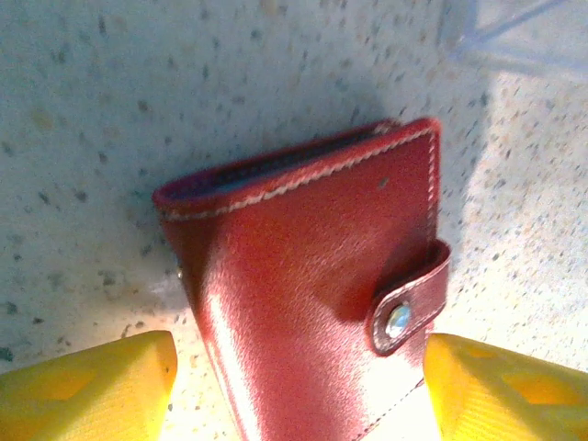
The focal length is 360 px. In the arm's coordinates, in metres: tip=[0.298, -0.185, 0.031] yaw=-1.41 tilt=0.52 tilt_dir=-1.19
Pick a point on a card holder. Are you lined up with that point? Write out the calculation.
Card holder: pixel (312, 267)
Spot straight below the gripper: (298, 351)
Error right in the picture ≈ 0.003 m
Error up in the picture ≈ 0.024 m
Picture right, in the arm's axes = (cos(yaw), sin(yaw)) = (cos(-1.41), sin(-1.41)) = (0.160, -0.987)
Picture up, in the arm's axes = (-sin(yaw), cos(yaw)) = (0.987, 0.160)
Move = error right * picture right + error up * picture up = 0.003 * (0.160, -0.987) + 0.024 * (0.987, 0.160) = (0.024, 0.001) m
Target = tip + move = (0.298, -0.185) + (0.024, 0.001) = (0.322, -0.184) m
Distance to move = sqrt(0.024^2 + 0.001^2) = 0.024 m
Lined up (within 0.02 m)? 0.024 >= 0.02, so no
